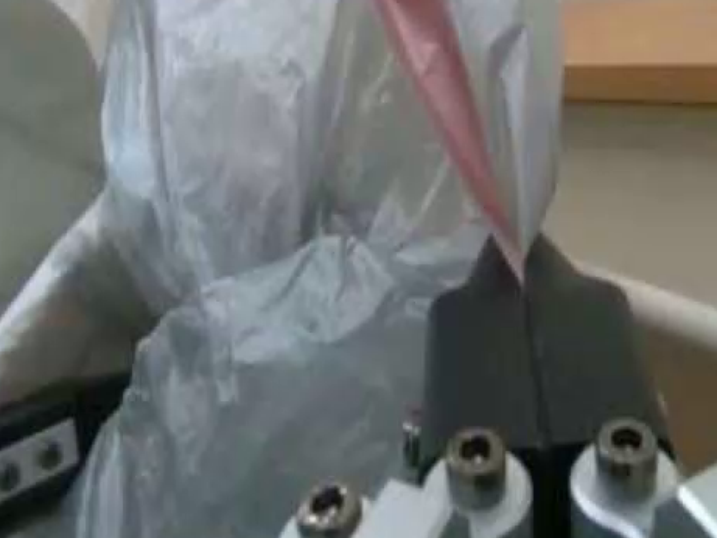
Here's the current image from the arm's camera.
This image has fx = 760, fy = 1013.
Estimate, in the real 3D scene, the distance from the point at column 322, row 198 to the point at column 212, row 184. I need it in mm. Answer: 27
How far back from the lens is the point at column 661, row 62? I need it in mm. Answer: 300
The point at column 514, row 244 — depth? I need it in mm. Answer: 119
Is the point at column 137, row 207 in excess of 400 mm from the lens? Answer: No
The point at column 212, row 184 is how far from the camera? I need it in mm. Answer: 177
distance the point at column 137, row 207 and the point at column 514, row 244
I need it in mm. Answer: 105
